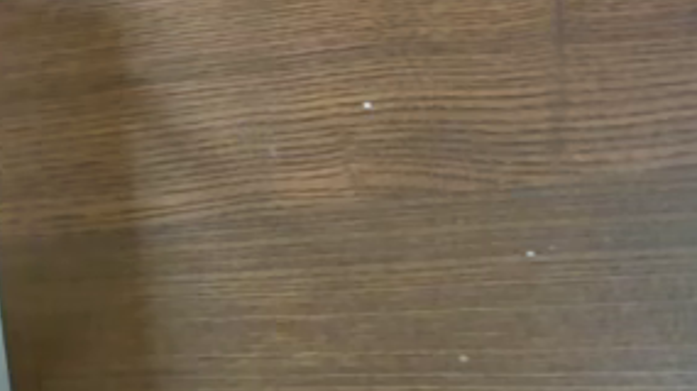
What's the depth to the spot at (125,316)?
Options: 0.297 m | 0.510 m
0.297 m
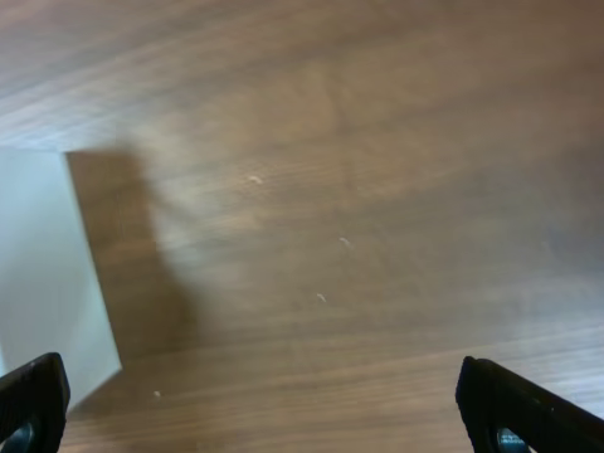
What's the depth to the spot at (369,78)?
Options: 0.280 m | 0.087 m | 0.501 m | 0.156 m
0.280 m
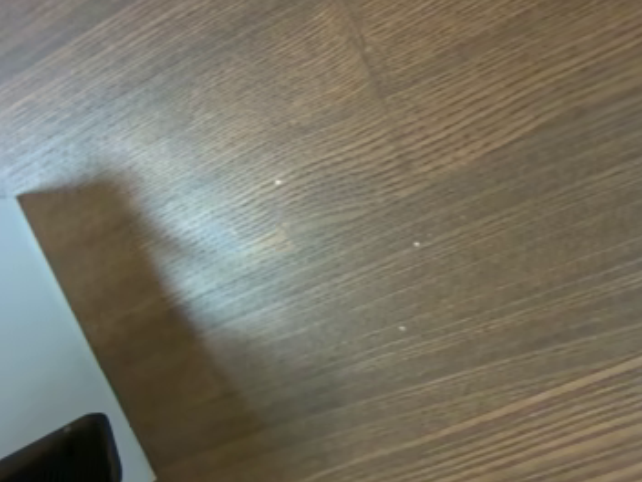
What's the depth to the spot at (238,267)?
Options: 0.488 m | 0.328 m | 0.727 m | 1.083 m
0.328 m
